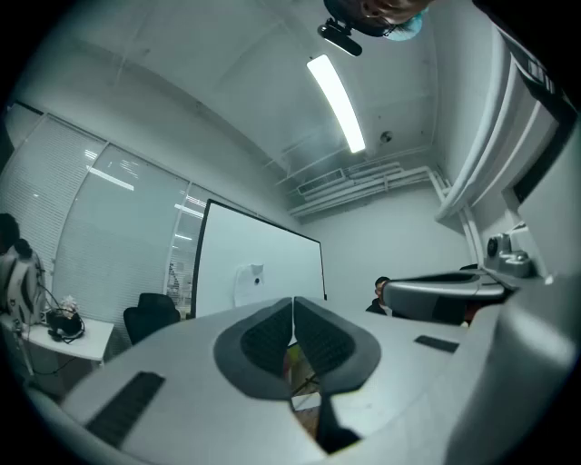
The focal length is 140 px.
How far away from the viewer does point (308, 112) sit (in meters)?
1.479

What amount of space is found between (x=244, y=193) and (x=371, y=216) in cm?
230.6

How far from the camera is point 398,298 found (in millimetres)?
84

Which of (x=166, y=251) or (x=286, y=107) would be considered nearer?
(x=166, y=251)

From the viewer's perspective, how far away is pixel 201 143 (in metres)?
1.504

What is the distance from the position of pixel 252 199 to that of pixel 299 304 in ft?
7.303

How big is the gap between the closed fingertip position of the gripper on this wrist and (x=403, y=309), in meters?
0.084

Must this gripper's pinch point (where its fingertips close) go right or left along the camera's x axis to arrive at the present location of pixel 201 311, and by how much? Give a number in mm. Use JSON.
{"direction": "left", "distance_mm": 398}

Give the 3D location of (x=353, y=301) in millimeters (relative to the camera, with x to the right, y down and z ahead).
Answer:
(1111, 1259, 2174)

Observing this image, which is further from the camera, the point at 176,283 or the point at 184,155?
the point at 184,155

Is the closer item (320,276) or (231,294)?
(231,294)

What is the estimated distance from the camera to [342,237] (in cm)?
262.5

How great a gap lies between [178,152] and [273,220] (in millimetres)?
1795

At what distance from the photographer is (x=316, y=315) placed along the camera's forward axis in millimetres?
80

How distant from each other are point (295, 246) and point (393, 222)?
2.073m

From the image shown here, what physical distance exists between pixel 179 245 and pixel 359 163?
3074 millimetres

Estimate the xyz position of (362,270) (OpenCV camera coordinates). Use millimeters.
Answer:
(1274, 706, 2244)

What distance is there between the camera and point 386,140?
1.395 meters

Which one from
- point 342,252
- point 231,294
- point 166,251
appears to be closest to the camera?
point 231,294

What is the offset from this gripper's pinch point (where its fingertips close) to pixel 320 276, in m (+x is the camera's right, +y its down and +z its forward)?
(0.273, 0.398, 1.188)

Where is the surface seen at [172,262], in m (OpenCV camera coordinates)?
(-1.178, 0.317, 1.082)

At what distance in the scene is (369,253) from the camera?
224.4 centimetres

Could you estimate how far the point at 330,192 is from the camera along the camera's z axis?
8.110 feet

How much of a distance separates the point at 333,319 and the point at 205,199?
1.852 meters

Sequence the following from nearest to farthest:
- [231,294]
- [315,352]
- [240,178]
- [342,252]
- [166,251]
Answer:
1. [315,352]
2. [231,294]
3. [166,251]
4. [240,178]
5. [342,252]

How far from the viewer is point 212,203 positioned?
665mm

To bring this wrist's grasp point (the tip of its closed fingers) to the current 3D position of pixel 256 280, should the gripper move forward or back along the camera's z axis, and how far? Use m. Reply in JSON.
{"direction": "forward", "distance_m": 0.638}
